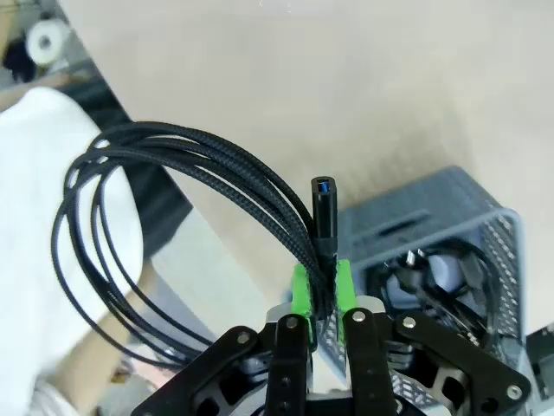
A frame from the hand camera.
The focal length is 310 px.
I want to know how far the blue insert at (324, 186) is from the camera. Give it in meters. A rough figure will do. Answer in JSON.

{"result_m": 0.14}

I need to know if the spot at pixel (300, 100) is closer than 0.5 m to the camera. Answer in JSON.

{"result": true}

